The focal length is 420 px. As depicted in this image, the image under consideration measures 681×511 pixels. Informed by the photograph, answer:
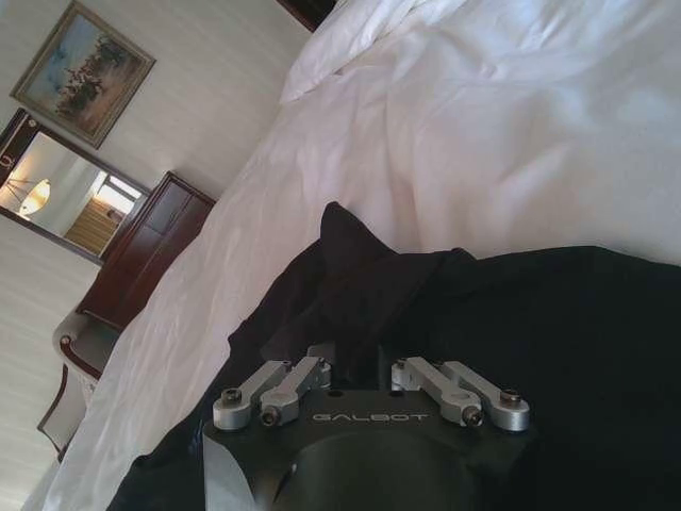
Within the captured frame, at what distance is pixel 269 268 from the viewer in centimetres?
52.7

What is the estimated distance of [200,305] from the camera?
727mm

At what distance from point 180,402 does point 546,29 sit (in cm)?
50.5

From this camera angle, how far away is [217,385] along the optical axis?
42.2cm

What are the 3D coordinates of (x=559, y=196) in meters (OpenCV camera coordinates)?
(0.098, -0.027, 0.182)

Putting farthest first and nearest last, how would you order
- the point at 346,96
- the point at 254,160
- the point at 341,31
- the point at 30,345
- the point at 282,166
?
the point at 30,345, the point at 254,160, the point at 341,31, the point at 282,166, the point at 346,96

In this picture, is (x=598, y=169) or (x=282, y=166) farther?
(x=282, y=166)

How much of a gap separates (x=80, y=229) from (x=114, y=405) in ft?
8.998

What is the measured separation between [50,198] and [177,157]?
958 mm

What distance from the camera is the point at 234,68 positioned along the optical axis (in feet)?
10.782

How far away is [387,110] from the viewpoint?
0.421 meters

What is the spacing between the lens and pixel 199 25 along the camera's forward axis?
314.6 centimetres

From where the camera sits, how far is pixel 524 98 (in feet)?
0.831

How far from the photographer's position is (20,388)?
3289 millimetres

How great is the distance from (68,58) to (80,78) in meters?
0.142

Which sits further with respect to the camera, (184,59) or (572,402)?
(184,59)

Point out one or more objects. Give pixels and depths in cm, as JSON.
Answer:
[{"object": "black T-shirt", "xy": [532, 319], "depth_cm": 16.4}]

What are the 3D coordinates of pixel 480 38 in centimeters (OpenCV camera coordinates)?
(12.4, -18.8, 35.6)
